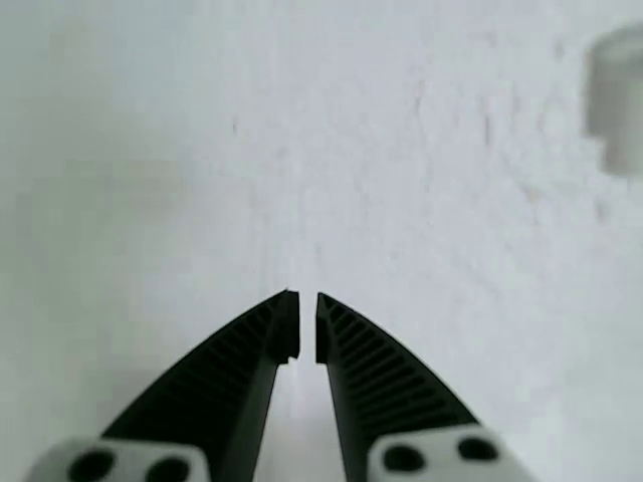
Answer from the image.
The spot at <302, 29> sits 24.4 cm from the camera.
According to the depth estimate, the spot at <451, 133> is 23.9 cm from the camera.
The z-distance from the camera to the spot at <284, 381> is 26.0 cm.
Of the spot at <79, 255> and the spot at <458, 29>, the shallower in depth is the spot at <458, 29>.
